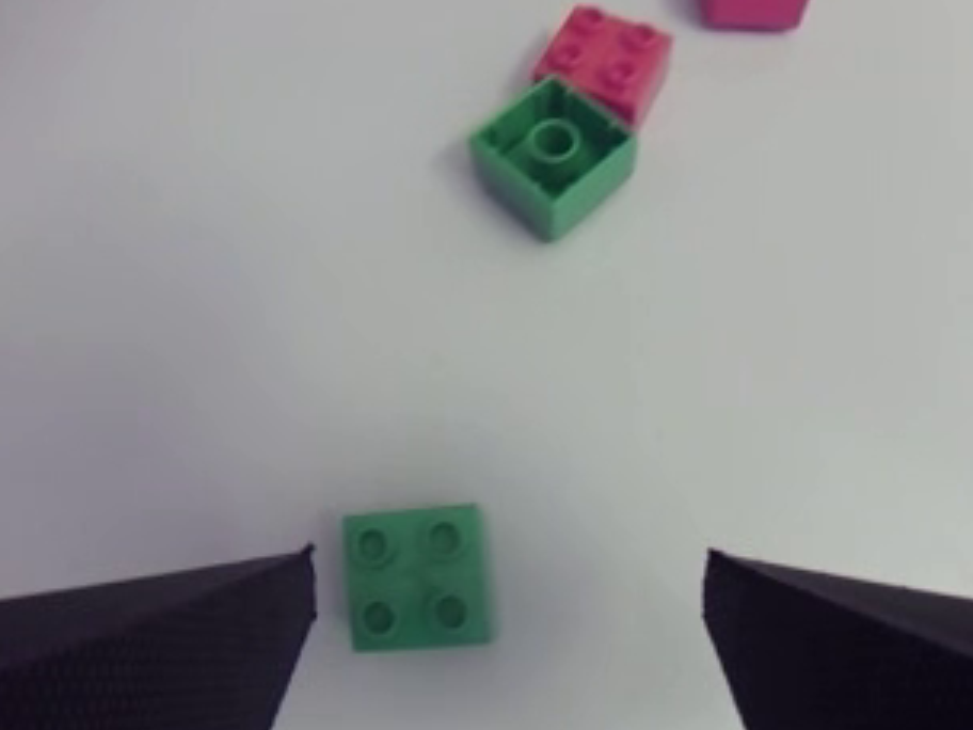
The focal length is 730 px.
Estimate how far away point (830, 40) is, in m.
0.21
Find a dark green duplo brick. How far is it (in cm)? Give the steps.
Position in the image: (414, 561)
Edge pixels: (410, 509), (424, 649)
Size in the image = sqrt((424 - 410)^2 + (649 - 509)^2) = 141 px
Actual size ≈ 3.2 cm
Depth = focal length * actual size / size in the image = 730 * 3.2 / 141 = 16.6 cm
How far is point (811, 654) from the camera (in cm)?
7.7
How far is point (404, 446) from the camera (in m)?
0.18
